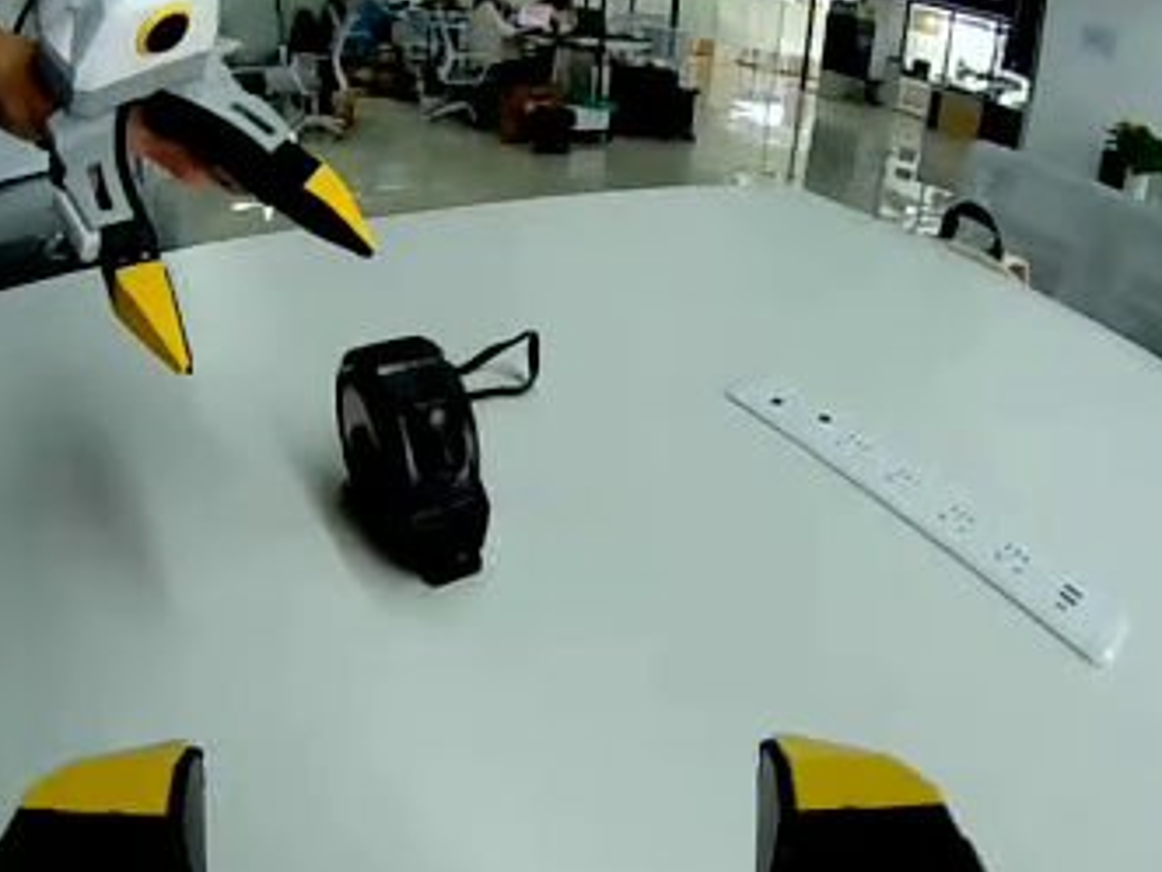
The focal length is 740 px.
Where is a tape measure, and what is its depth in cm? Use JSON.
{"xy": [397, 393], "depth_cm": 30.0}
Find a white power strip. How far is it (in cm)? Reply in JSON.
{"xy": [1051, 593], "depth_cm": 30.0}
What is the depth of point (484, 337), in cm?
52.6
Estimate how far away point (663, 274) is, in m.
0.656
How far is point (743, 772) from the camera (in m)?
0.231
